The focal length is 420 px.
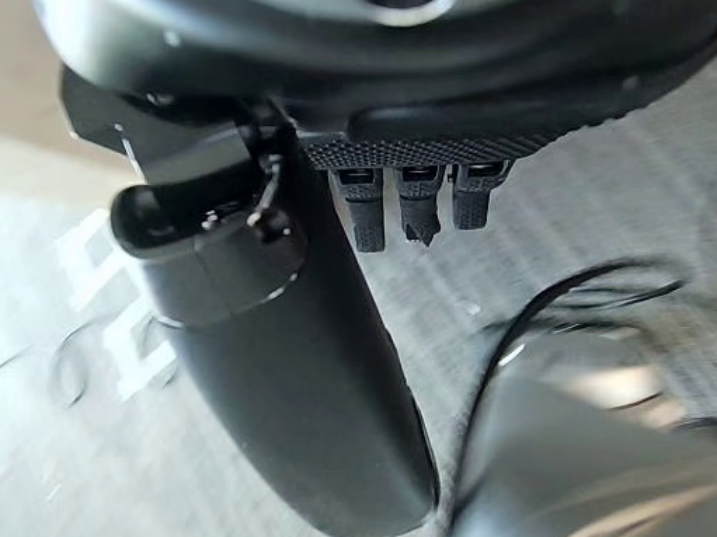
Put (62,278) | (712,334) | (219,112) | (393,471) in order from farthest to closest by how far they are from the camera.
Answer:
1. (62,278)
2. (712,334)
3. (393,471)
4. (219,112)

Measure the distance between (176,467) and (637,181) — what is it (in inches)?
36.76

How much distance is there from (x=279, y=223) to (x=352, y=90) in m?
0.021

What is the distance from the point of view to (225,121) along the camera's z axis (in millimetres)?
58

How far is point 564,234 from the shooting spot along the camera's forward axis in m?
0.590

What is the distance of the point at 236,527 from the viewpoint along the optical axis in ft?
2.543

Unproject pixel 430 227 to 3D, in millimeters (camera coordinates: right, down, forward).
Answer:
(30, -17, 174)

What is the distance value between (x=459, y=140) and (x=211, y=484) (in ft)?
2.948

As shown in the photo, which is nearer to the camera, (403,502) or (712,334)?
(403,502)

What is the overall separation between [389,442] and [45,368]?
47.59 inches

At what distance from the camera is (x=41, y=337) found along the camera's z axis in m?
1.029

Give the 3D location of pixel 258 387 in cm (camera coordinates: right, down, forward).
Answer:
(-1.7, 2.1, 7.4)

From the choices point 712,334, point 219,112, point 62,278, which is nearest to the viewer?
point 219,112

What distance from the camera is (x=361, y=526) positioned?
0.101 meters

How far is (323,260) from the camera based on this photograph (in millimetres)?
69

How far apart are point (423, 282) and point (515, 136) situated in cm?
60.4

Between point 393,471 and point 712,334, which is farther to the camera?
point 712,334

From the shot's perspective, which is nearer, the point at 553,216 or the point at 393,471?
the point at 393,471

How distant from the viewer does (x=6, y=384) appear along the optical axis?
3.536ft

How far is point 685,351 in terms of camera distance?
53.6 cm

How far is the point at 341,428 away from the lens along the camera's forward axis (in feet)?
0.271

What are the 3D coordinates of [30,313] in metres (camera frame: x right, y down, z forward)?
(-0.805, 0.111, 1.051)

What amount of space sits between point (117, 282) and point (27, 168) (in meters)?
0.647
